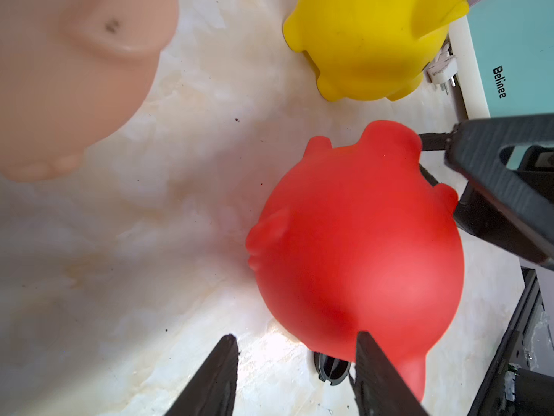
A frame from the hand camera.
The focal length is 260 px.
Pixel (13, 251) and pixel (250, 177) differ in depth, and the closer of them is pixel (13, 251).
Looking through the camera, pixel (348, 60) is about 18.1cm away.
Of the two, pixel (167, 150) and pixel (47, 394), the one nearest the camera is pixel (47, 394).
